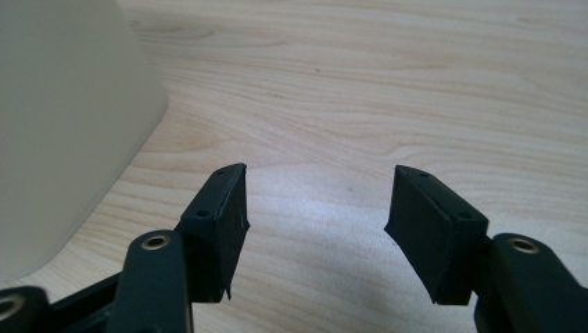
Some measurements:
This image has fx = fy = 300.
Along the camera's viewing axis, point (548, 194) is 14 cm out.
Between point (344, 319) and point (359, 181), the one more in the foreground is point (344, 319).
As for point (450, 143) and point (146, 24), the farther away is point (146, 24).
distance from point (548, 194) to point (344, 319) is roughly 11 cm
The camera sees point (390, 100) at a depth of 18 cm.
